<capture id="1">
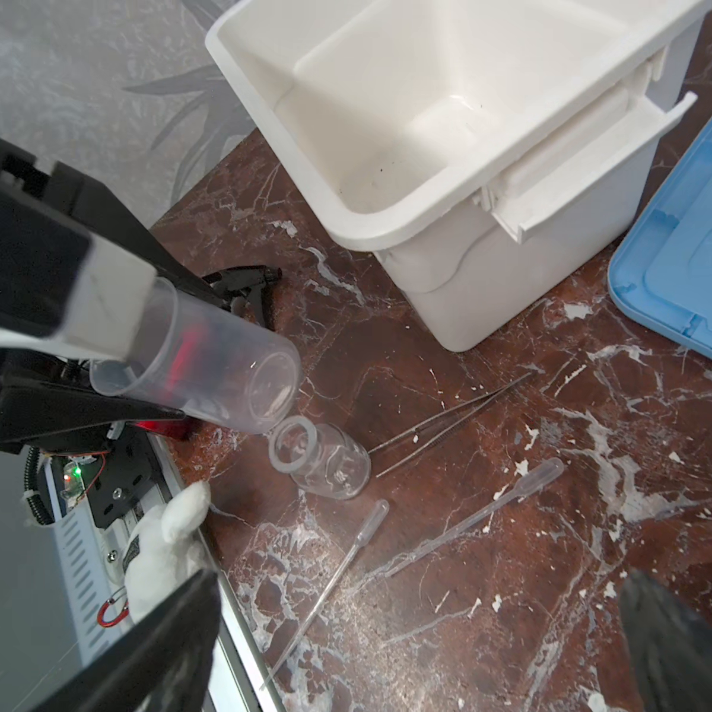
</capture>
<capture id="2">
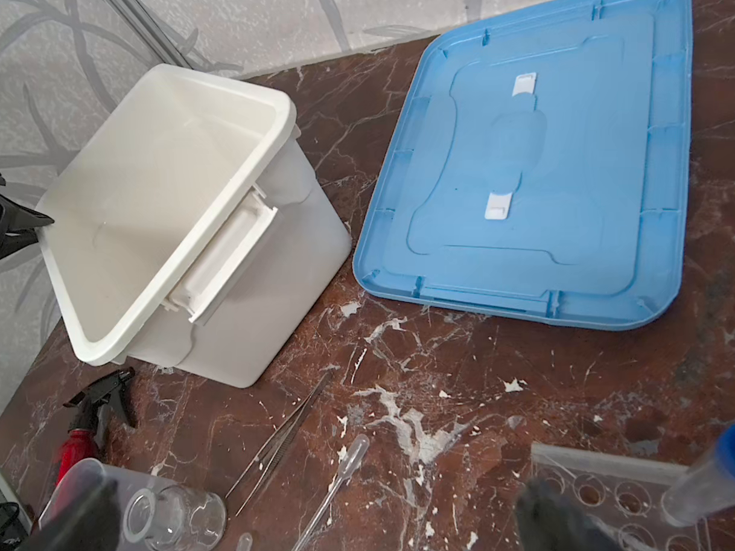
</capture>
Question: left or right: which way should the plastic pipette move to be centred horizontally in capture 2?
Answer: Right

